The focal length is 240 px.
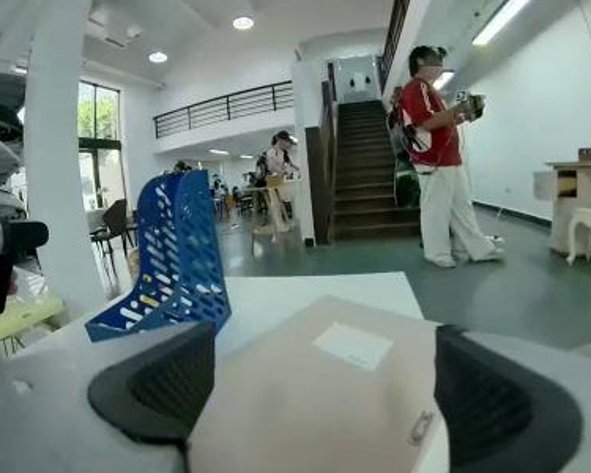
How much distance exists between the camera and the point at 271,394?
232 millimetres

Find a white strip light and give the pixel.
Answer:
(508, 11)

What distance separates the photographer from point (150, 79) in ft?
21.802

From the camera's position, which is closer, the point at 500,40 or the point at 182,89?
the point at 500,40

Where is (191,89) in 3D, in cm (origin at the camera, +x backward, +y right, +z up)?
(-678.3, -357.5, 478.1)

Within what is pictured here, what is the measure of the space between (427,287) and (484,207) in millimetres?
3117

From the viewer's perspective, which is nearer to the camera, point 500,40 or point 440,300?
point 440,300

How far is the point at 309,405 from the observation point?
0.694ft

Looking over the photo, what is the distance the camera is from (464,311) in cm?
112.1

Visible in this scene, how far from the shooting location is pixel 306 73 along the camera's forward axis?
2.725 metres

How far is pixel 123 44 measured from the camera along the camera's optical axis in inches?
181.94

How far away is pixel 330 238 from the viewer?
2685 mm

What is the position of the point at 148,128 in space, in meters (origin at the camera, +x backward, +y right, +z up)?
(-7.299, -5.266, 3.661)

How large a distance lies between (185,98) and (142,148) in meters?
2.240

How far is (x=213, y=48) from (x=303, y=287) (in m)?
8.661

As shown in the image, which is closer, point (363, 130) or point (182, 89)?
point (363, 130)

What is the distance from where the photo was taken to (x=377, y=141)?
4.073m

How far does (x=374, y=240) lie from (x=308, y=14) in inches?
277.29
